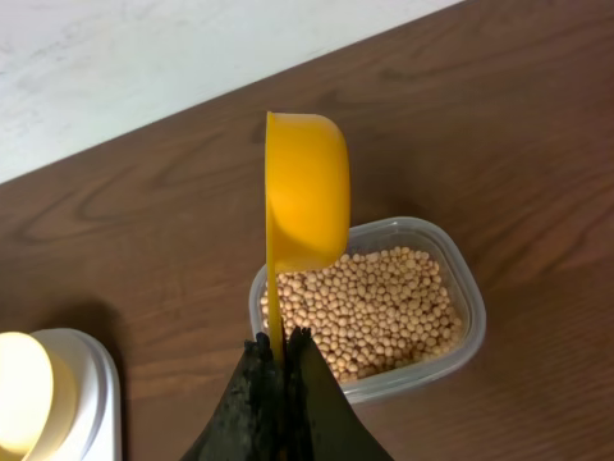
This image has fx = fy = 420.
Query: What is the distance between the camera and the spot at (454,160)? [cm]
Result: I'd estimate 43.0 cm.
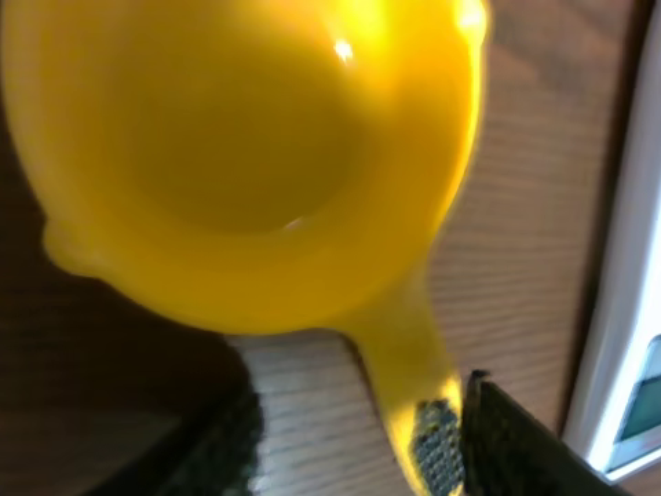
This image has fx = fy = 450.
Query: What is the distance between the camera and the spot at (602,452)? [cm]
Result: I'd estimate 14.3 cm.
